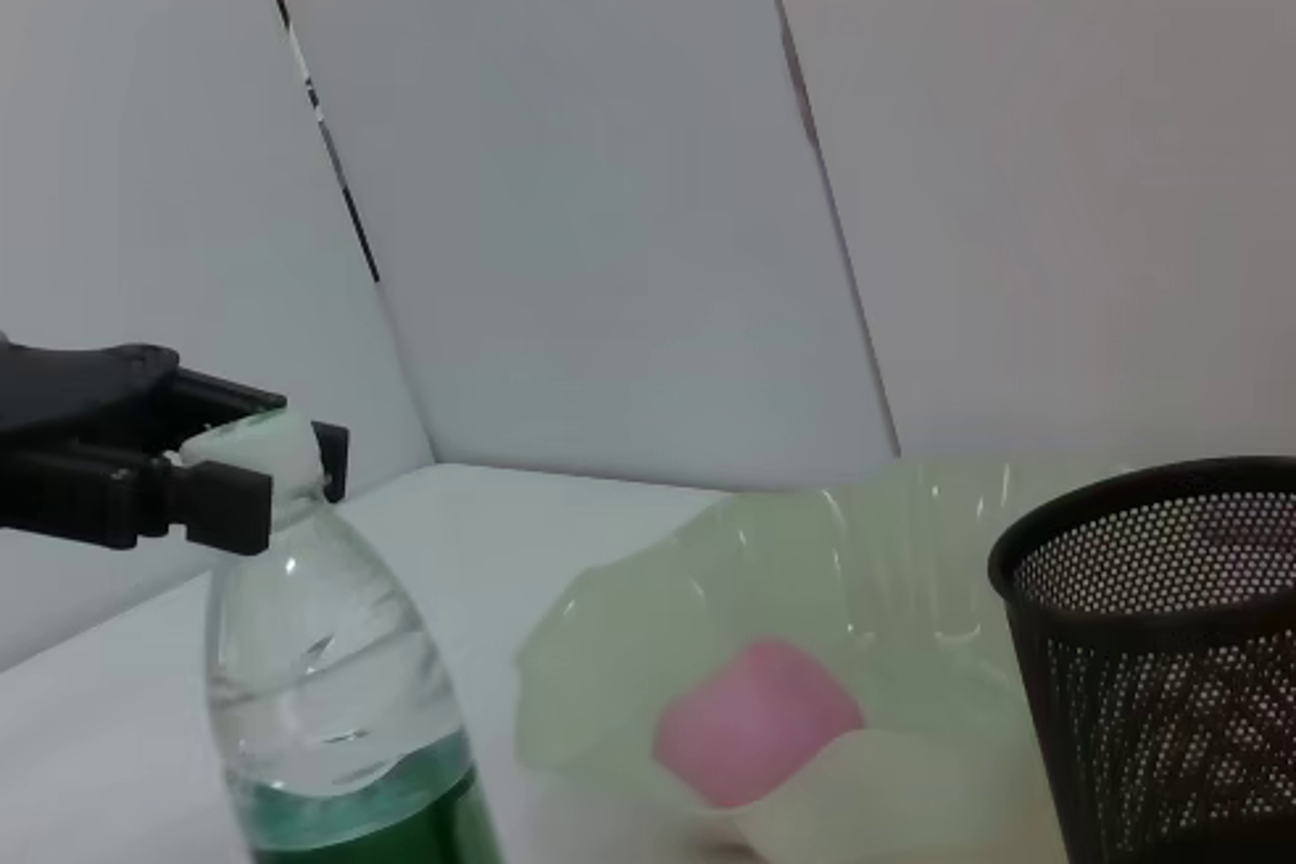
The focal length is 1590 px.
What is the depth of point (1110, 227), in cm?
55.2
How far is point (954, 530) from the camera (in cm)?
57.0
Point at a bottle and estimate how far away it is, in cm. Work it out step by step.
Position in the image: (335, 723)
Opposite edges: (230, 782), (458, 717)
Apparent size = sqrt((458 - 230)^2 + (782 - 717)^2) = 237 px
True size: about 5.7 cm
Distance from the camera = focal length * true size / apparent size = 1590 * 5.7 / 237 = 38.2 cm
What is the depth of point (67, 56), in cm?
89.9
